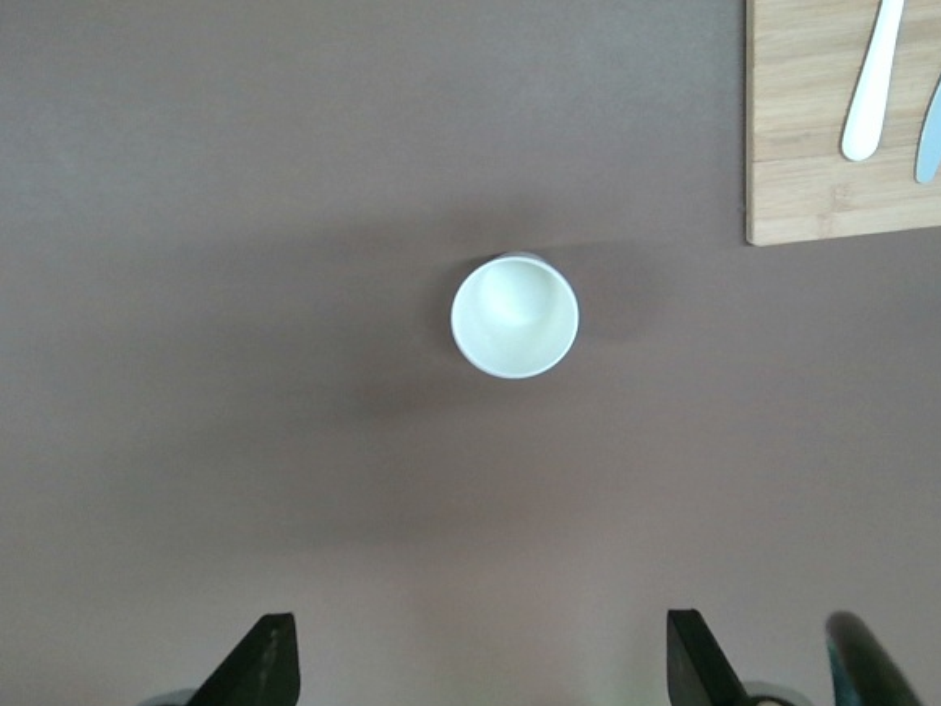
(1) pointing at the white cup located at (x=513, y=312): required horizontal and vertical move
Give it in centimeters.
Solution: right by 0.7 / up by 8.3
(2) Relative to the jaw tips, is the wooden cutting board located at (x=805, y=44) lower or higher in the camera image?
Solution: higher
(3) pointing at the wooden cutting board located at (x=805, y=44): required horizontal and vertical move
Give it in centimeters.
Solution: right by 18.8 / up by 24.7
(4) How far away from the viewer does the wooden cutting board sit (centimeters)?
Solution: 38.4
